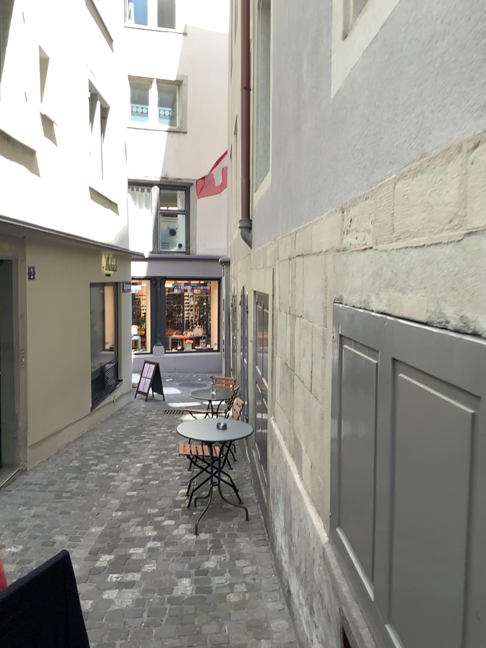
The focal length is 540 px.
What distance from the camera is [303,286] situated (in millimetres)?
2471

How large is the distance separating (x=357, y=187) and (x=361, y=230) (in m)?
0.15

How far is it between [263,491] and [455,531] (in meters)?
3.53

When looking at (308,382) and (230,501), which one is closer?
(308,382)

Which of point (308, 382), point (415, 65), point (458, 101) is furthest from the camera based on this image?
point (308, 382)

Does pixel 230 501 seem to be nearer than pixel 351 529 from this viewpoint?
No

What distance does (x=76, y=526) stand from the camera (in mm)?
4117

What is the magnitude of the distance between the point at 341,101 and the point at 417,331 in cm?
102

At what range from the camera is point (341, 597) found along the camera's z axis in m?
1.69

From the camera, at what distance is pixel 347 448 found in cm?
173

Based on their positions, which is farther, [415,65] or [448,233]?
[415,65]

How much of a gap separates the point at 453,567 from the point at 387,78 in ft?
3.68

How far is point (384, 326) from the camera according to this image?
4.38 ft

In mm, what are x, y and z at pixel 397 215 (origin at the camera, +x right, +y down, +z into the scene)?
(358, -249, 1257)

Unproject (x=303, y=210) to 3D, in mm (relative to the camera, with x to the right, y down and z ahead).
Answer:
(275, -516, 2484)

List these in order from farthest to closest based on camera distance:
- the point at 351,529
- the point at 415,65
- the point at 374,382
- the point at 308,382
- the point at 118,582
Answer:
the point at 118,582 > the point at 308,382 > the point at 351,529 > the point at 374,382 > the point at 415,65

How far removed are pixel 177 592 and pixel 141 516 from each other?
1.30m

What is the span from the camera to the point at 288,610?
272 centimetres

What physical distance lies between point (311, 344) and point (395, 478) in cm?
107

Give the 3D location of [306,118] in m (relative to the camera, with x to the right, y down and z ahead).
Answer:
(0.28, -0.91, 2.42)

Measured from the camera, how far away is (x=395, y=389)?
127 centimetres

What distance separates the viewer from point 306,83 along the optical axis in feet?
7.96

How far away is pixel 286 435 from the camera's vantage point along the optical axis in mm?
2979
